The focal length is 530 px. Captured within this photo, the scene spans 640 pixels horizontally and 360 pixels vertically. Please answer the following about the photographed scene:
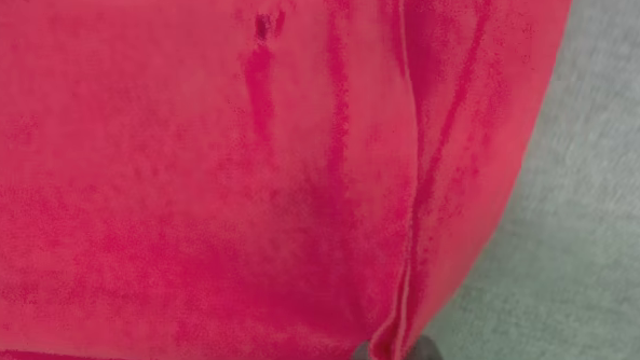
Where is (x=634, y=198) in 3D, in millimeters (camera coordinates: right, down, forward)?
(70, 4, 112)

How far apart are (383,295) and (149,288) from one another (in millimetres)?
52

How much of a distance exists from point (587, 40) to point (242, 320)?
98 mm

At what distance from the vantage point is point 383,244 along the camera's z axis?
109mm

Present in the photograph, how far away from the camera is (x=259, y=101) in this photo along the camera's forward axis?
117 mm

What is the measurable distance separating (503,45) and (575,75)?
2.0 centimetres

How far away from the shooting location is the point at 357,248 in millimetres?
110

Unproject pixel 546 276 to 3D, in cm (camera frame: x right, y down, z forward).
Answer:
(5.1, 2.1, 11.3)

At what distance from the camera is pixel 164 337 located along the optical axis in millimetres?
118

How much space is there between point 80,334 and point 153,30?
0.069 metres

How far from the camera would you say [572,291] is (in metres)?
0.112

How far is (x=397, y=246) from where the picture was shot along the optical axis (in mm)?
108

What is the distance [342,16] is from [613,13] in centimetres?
6.0

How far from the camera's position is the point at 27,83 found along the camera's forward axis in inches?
4.96

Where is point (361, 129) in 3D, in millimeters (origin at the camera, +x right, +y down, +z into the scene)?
(9, -10, 111)

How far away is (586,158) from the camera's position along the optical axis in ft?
0.374

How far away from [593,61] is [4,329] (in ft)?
0.475

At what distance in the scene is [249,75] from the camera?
11.8cm
